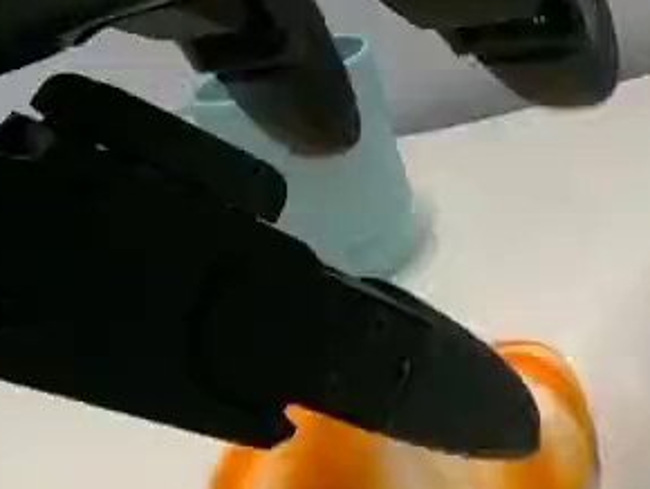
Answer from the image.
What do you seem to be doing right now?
Reaching toward an orange and white object.
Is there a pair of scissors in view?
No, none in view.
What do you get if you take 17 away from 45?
Taking 17 away from 45 leaves 28.
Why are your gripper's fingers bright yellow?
They aren't yellow; they're black.
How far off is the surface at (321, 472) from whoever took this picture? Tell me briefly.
I'd estimate 23 cm.
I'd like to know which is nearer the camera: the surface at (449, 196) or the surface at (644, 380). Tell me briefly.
The surface at (644, 380) is closer.
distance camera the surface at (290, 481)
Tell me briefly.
The camera is 23 cm from the surface at (290, 481).
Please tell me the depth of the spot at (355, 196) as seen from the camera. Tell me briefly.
Looks like 37 cm.
